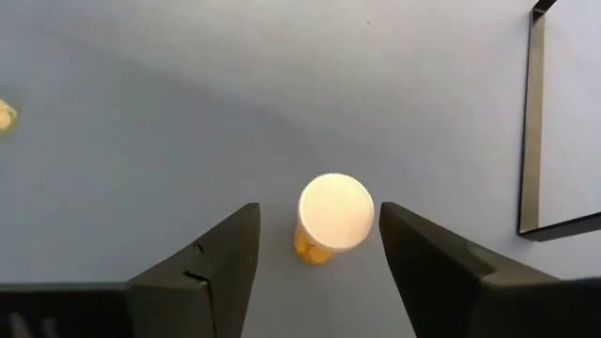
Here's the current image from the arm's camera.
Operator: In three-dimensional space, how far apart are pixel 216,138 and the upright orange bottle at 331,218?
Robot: 10.7 centimetres.
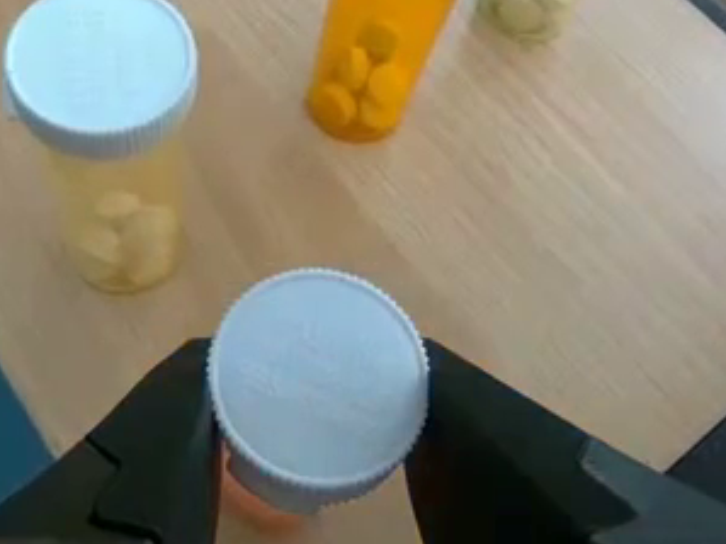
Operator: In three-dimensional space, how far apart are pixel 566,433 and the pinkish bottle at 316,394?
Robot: 2.6 centimetres.
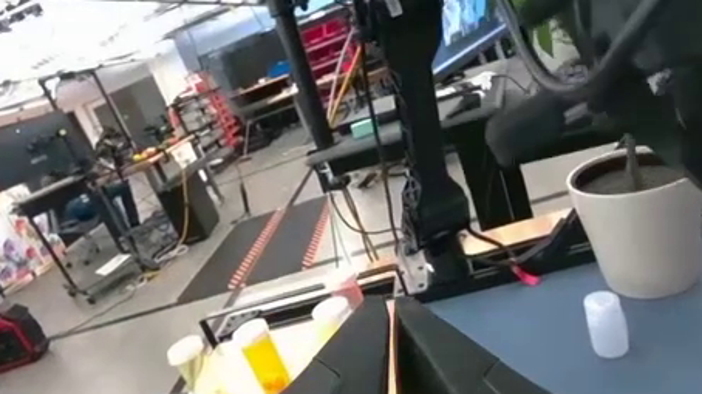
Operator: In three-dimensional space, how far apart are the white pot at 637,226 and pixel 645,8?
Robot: 34.9 centimetres.
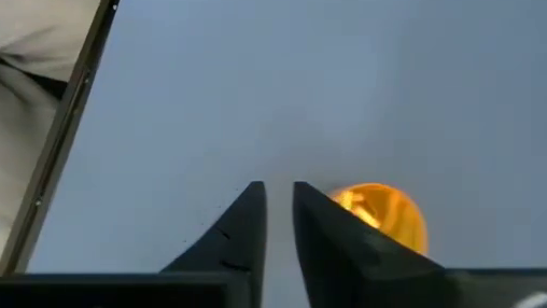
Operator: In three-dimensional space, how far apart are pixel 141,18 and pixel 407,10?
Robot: 17.1 centimetres.
